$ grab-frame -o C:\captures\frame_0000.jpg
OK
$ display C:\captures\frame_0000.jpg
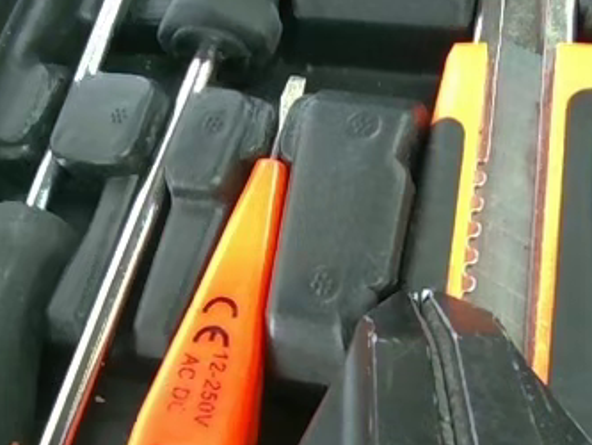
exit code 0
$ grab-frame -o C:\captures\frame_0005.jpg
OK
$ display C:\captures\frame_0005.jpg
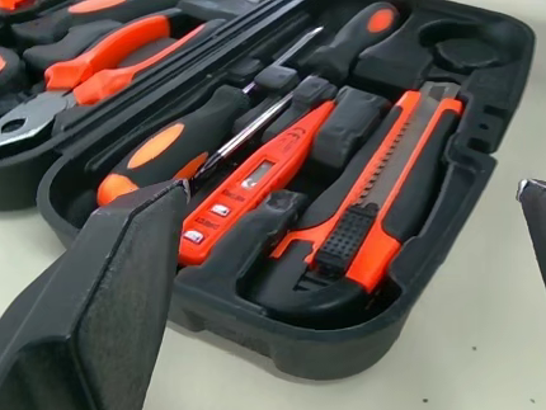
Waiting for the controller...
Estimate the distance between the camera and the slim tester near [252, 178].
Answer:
0.190 m
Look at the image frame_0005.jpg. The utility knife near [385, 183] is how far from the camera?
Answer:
0.182 m
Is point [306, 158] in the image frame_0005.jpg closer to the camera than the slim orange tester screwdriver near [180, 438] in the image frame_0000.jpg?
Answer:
no
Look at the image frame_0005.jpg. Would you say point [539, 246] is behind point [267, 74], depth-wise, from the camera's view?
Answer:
no
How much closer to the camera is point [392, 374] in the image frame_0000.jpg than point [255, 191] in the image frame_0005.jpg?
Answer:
0.114 m
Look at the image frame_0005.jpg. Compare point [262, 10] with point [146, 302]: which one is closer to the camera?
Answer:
point [146, 302]
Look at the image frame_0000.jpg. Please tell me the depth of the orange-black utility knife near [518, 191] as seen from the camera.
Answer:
0.109 m
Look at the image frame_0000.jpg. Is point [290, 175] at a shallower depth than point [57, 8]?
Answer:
yes
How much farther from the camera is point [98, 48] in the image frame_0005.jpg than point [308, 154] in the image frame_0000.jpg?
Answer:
0.140 m
